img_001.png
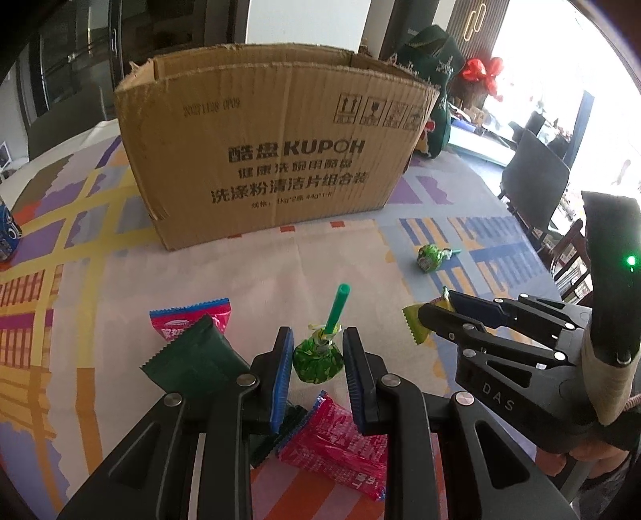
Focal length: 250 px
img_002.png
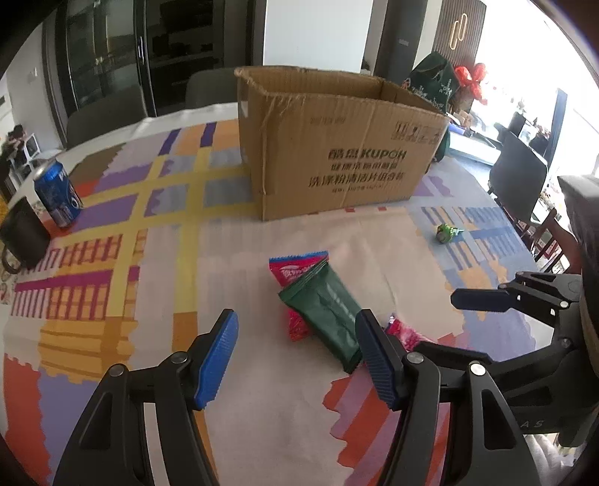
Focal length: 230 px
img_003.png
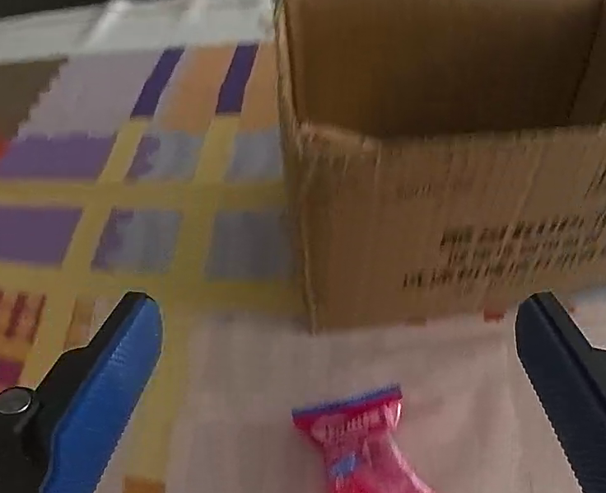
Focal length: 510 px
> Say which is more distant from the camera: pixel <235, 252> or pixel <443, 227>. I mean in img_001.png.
Pixel <443, 227>.
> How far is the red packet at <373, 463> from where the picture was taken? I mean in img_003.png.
22.6 centimeters.
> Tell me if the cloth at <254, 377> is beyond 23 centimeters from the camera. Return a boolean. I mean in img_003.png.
True
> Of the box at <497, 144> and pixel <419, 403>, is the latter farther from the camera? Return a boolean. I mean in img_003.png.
True
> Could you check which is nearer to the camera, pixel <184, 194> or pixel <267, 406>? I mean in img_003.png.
Pixel <267, 406>.
